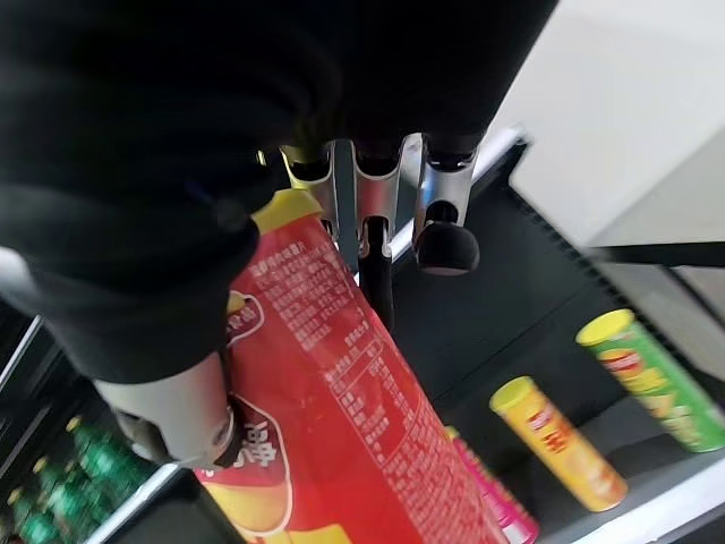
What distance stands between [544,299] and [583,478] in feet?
0.971

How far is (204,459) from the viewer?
0.250 feet

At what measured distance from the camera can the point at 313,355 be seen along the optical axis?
0.086 meters

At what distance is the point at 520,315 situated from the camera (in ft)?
2.167

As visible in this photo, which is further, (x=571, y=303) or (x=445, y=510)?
(x=571, y=303)

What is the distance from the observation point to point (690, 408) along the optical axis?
41.5 centimetres

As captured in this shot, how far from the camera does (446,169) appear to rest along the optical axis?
0.380ft

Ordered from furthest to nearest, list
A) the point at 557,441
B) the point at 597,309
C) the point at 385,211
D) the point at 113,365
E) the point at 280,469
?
the point at 597,309
the point at 557,441
the point at 385,211
the point at 280,469
the point at 113,365

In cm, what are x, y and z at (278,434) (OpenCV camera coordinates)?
(-1.5, 3.3, 8.3)

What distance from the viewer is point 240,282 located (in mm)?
84

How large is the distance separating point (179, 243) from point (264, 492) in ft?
0.212

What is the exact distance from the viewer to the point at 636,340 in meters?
0.415

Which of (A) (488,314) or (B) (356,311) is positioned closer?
(B) (356,311)

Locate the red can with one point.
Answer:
(330, 387)

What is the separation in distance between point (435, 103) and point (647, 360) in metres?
0.495

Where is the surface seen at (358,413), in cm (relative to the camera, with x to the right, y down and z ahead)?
(0.3, 3.0, 8.8)

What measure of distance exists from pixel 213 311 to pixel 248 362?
2.6cm

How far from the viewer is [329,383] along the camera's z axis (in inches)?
3.39
